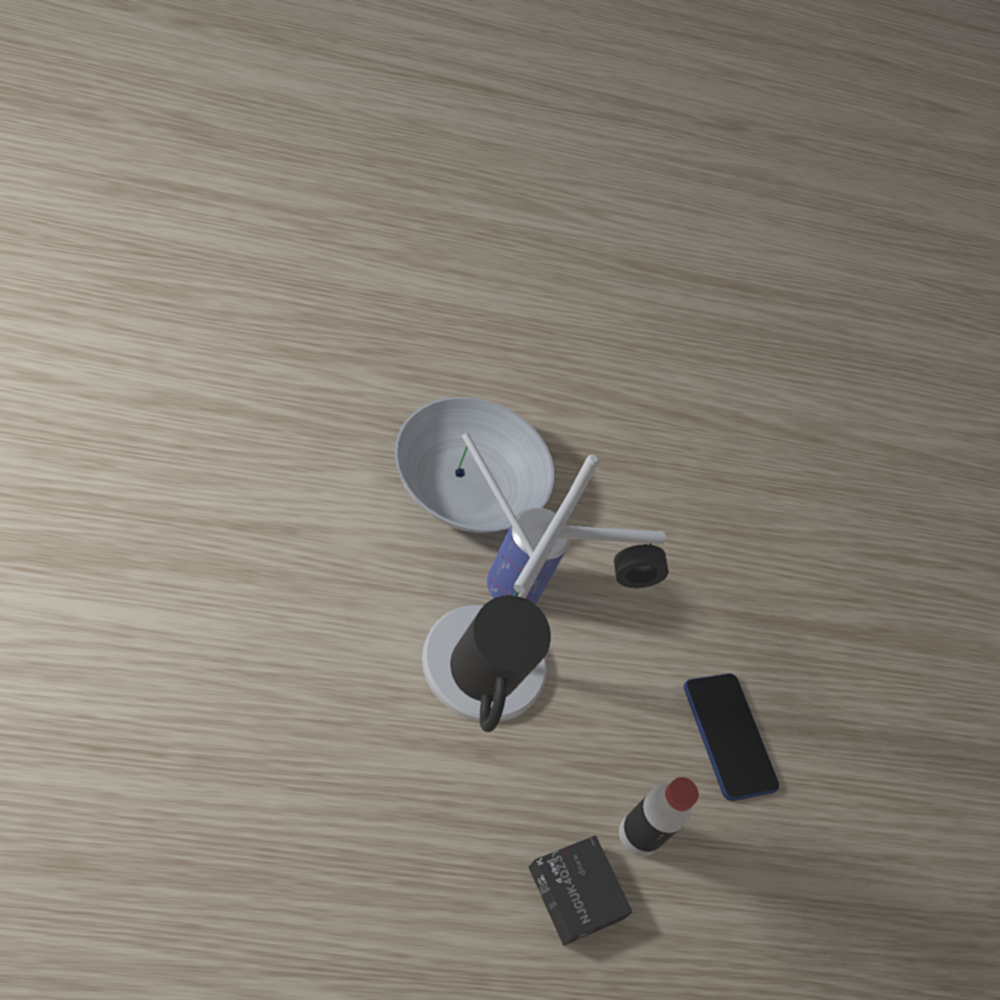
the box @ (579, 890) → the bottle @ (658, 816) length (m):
0.1
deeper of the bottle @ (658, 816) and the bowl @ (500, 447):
bowl
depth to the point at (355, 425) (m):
1.5
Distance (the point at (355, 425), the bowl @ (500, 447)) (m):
0.2
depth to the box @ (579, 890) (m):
1.2
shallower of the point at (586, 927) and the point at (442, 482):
point at (586, 927)
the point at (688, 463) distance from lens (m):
1.6
